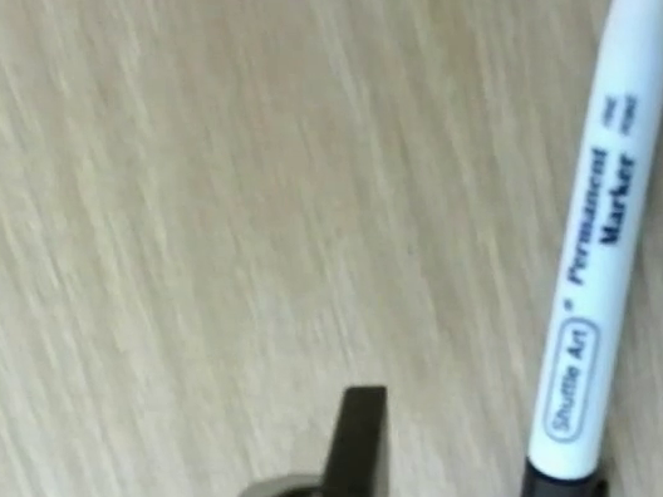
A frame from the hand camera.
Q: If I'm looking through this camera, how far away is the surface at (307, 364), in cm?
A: 18.7 centimeters.
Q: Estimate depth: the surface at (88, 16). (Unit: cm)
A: 17.3 centimeters.
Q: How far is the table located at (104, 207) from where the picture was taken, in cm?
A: 18.7 centimeters.
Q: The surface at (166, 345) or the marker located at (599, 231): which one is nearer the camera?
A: The marker located at (599, 231).
